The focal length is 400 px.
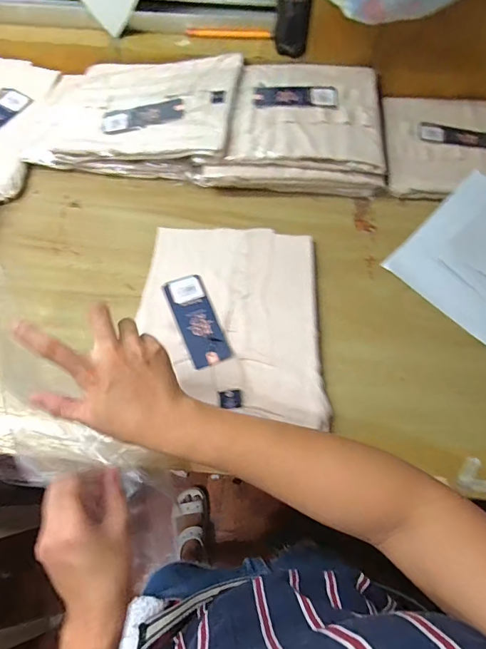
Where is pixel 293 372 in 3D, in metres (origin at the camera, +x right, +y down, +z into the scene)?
(0.057, 0.054, 0.446)

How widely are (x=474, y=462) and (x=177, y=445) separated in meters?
0.327

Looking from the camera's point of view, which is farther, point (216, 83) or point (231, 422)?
point (216, 83)

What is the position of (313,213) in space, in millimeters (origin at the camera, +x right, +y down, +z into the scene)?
(100, -157, 562)

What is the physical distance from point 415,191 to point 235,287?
12.00 inches

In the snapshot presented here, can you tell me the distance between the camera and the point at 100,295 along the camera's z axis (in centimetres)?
51.2

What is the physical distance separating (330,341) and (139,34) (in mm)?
597

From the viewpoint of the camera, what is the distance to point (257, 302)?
1.584 ft

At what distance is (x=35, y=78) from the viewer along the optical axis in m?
0.655

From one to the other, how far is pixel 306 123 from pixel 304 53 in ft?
0.517

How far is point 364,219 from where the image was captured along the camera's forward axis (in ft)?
1.872

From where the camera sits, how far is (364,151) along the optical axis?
1.783 ft

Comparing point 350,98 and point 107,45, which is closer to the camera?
point 350,98

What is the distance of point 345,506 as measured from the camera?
288 mm

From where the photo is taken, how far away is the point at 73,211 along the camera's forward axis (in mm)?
572

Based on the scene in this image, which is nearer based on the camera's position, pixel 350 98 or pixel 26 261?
pixel 26 261

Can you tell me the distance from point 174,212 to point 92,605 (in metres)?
0.469

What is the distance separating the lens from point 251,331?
1.538 ft

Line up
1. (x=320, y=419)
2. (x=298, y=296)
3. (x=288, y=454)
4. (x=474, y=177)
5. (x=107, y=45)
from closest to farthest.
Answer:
1. (x=288, y=454)
2. (x=320, y=419)
3. (x=298, y=296)
4. (x=474, y=177)
5. (x=107, y=45)

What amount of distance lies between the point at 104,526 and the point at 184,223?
1.315 feet

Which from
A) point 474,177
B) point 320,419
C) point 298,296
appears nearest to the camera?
point 320,419

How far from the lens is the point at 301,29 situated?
1.944 feet

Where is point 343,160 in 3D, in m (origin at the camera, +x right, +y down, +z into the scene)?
(0.136, -0.222, 0.538)
